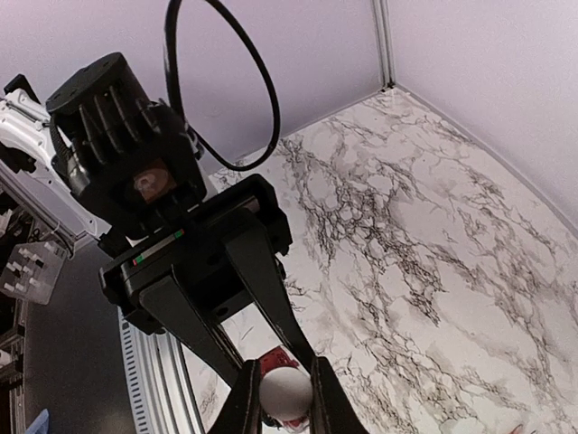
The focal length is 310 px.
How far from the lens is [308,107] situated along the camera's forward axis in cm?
79.5

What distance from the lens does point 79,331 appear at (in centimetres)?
56.7

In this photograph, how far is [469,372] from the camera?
0.338 meters

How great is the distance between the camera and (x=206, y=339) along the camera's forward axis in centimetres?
12.2

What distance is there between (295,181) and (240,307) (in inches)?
19.13

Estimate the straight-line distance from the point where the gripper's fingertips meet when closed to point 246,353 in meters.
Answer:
0.396

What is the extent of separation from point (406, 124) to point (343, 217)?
29.9cm

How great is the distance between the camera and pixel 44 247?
67.9 cm

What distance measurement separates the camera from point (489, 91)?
49.8 cm

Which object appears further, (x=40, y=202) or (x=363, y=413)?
(x=40, y=202)

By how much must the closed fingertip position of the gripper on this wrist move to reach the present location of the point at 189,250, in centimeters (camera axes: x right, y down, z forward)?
(-4.3, -3.5, 4.4)

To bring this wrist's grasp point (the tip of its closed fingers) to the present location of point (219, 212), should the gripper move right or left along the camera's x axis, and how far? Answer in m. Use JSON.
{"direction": "left", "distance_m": 0.032}

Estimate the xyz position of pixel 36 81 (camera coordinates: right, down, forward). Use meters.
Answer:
(-0.512, -0.278, 0.471)

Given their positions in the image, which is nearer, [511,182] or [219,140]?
[511,182]

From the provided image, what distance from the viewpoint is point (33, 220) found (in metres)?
0.942

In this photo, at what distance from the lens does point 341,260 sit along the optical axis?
508 mm

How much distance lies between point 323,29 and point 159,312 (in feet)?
2.453

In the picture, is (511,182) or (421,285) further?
(511,182)

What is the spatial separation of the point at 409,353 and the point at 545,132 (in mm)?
451

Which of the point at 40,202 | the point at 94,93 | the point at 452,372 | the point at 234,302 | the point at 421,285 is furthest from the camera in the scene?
the point at 40,202

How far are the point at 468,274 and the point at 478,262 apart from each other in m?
0.028

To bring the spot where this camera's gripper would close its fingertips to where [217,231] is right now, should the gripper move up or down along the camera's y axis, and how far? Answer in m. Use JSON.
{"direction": "up", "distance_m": 0.044}

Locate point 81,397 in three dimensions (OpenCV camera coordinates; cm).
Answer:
(-40.2, 36.7, 46.4)

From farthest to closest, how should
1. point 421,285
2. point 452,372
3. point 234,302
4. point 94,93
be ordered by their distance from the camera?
point 421,285 > point 452,372 > point 234,302 > point 94,93

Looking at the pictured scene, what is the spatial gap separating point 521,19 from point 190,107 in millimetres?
690

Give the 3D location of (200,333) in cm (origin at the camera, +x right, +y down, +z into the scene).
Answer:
(-3.4, 5.0, 12.3)

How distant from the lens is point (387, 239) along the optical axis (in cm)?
50.6
